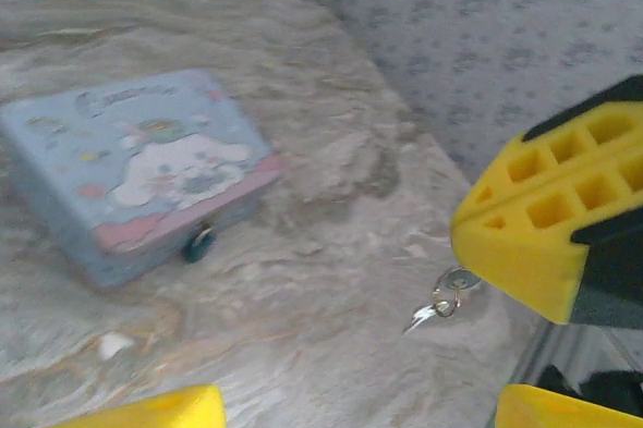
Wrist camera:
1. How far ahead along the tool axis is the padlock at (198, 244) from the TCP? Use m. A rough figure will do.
0.25 meters
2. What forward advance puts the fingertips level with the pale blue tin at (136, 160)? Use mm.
238 millimeters
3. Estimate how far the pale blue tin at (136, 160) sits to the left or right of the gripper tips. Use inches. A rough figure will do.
6 inches left
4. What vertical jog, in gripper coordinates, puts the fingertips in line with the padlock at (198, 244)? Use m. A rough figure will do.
0.08 meters down
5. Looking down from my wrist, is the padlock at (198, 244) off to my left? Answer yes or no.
Yes
